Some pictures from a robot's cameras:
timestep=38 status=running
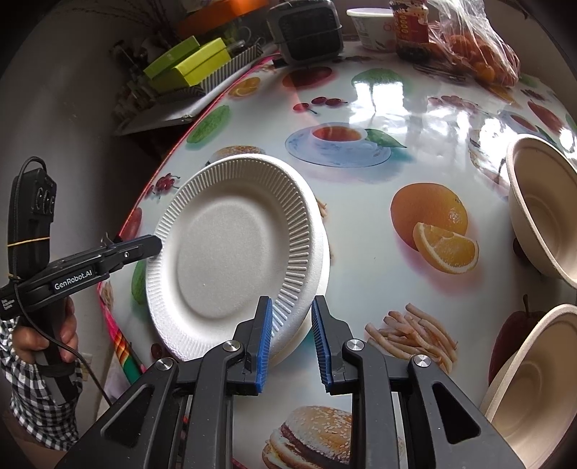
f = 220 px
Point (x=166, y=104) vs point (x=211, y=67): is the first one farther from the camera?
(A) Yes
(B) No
(A)
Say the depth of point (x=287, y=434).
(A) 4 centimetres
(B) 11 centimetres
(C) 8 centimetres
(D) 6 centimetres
(B)
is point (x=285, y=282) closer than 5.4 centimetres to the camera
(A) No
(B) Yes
(A)
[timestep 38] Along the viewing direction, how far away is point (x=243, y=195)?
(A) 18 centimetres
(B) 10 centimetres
(A)
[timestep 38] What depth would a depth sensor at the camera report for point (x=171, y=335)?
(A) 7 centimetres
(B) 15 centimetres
(B)
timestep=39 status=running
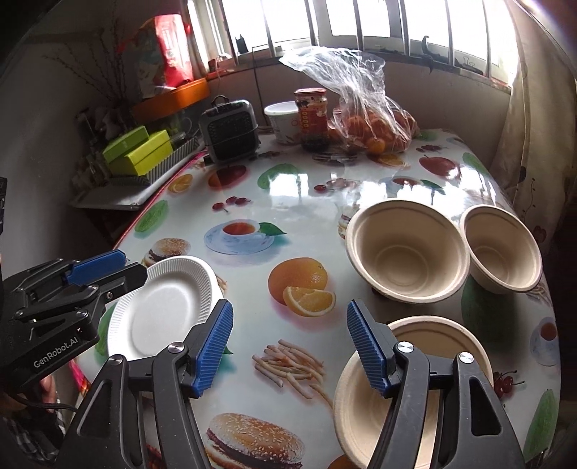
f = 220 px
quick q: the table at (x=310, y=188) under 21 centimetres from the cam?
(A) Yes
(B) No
(B)
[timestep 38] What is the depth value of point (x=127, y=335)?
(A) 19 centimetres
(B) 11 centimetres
(A)
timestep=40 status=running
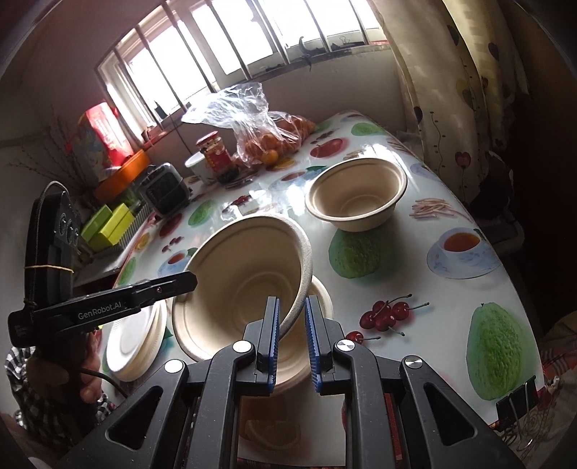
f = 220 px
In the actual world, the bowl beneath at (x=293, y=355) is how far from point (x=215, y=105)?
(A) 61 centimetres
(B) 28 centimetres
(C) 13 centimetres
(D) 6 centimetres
(A)
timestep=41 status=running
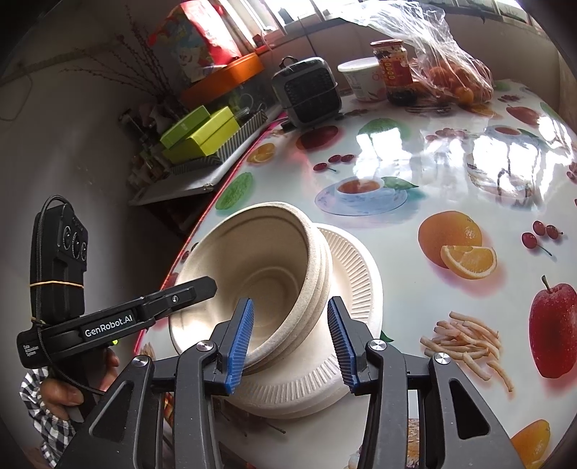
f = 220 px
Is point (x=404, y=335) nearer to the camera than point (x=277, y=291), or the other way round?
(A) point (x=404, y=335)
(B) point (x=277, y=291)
(A)
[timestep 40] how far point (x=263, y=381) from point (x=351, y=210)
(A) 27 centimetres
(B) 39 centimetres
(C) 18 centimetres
(A)
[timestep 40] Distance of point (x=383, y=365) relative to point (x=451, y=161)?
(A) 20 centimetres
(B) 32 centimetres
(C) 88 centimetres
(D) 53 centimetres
(D)
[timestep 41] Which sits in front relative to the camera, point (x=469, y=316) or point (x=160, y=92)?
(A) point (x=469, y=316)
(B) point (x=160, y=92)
(A)
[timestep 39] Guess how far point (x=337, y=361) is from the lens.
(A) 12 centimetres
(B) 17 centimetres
(B)
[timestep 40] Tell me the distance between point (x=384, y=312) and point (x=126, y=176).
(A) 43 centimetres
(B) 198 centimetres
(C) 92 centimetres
(C)
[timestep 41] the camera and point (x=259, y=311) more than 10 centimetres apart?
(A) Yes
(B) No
(A)
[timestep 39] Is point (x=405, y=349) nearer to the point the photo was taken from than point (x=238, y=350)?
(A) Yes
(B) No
(A)
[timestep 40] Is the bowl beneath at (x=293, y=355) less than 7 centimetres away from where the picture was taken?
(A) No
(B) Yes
(A)
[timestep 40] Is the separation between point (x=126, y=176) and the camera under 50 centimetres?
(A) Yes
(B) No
(B)
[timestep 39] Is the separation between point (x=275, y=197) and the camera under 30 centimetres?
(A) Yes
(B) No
(B)
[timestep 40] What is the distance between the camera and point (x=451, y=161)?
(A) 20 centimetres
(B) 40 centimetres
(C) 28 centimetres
(B)
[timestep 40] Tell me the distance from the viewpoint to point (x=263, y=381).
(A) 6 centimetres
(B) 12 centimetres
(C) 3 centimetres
(A)
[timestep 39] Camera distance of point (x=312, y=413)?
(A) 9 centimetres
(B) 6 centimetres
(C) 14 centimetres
(C)
